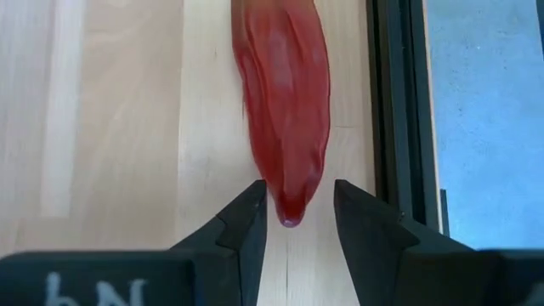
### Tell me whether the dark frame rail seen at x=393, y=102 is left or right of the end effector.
right

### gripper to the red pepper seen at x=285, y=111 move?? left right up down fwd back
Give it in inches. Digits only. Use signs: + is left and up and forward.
[+0.2, +1.2, +0.8]

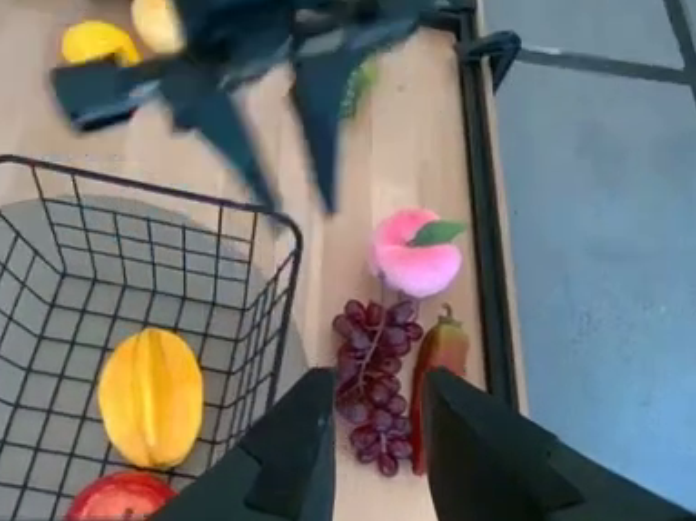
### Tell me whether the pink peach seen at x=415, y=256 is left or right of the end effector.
right

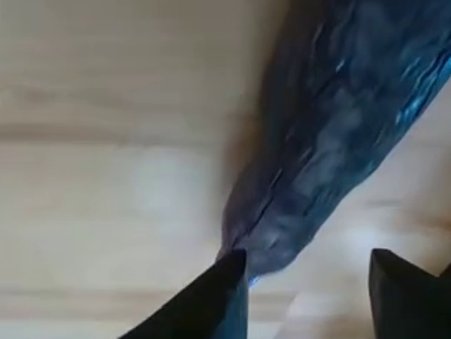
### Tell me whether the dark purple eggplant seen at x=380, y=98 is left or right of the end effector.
right

